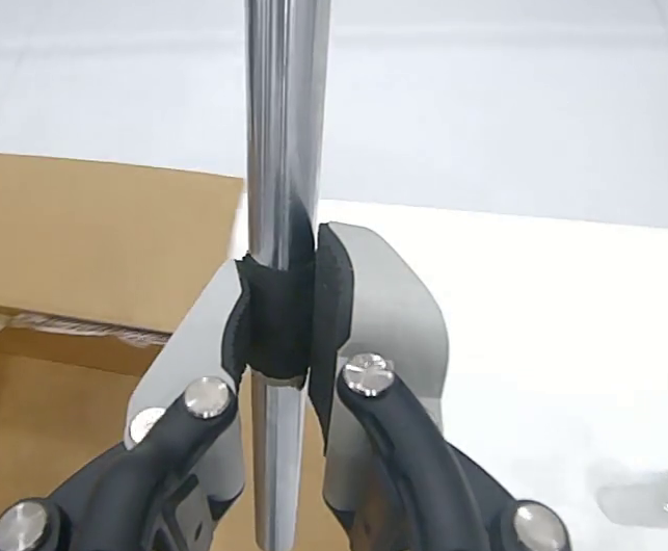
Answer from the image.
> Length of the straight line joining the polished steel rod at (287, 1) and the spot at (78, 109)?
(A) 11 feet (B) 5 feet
B
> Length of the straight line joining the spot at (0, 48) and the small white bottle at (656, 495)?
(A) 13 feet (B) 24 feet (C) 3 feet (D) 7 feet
D
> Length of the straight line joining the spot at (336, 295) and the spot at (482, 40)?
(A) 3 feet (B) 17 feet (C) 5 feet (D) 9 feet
C
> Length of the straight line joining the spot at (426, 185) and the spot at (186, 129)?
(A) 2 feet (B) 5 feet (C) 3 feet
A
